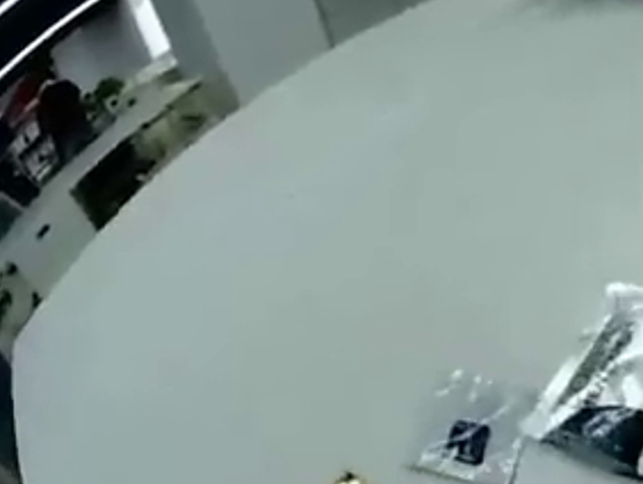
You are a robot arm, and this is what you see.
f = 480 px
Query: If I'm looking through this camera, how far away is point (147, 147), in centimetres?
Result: 309.7cm
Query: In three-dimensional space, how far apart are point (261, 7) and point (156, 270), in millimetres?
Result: 2375mm
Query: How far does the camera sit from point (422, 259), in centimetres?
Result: 35.7cm
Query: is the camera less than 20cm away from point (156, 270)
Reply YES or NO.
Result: NO
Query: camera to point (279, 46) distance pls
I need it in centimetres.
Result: 270.2cm
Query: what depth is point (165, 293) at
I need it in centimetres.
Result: 54.1cm
